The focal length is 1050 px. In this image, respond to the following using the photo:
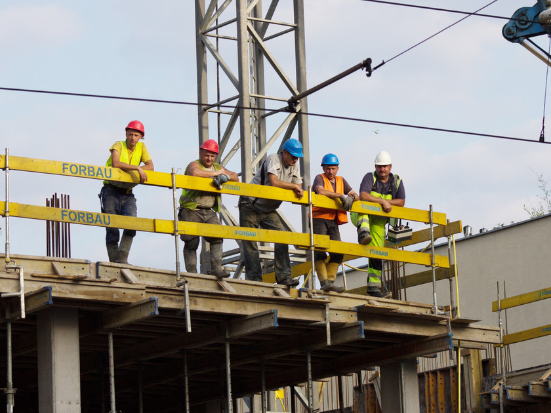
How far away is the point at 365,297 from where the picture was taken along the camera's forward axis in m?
14.9

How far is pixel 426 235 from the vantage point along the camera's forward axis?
16425 millimetres

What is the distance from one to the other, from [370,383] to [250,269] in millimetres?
9389

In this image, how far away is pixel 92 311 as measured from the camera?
1302 centimetres

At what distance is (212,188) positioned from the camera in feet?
45.0

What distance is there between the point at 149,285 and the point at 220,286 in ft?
4.26

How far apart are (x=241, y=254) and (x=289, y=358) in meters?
2.60

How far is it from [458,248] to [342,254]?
19.8 metres

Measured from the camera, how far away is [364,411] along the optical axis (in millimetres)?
23096

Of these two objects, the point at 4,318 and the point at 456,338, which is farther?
the point at 456,338

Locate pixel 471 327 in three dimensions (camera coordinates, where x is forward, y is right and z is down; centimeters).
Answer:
(1624, 303, 187)

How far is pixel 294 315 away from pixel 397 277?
21.8ft

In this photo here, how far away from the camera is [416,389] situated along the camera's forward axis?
16.3m

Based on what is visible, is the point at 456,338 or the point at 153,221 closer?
the point at 153,221

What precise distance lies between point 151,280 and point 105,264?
2.19ft

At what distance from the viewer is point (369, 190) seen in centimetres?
1567

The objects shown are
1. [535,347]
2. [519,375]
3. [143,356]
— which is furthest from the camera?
[535,347]

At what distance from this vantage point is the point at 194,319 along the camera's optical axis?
547 inches

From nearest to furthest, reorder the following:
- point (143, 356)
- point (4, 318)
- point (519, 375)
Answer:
point (4, 318)
point (143, 356)
point (519, 375)

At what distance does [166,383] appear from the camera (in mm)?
18185

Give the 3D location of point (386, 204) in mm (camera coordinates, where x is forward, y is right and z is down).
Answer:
(15166, 1593, -33)

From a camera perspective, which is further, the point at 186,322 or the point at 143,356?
the point at 143,356

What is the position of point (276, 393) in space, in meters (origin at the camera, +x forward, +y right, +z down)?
(24.28, 0.02, 4.31)
